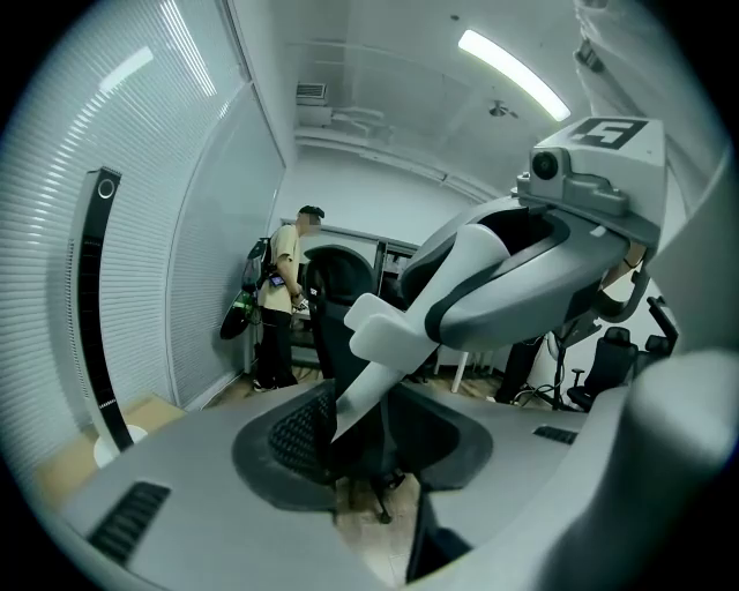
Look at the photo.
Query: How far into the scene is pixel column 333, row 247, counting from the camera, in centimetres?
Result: I'd estimate 41.2cm.
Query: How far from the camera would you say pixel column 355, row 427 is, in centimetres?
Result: Somewhere near 50.1cm.
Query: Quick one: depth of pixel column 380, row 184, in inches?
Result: 86.5in, roughly.
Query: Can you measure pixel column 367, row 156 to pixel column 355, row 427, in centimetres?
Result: It's about 271.7cm.
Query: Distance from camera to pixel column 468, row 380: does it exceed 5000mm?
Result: no
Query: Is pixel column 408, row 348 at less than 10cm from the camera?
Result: yes
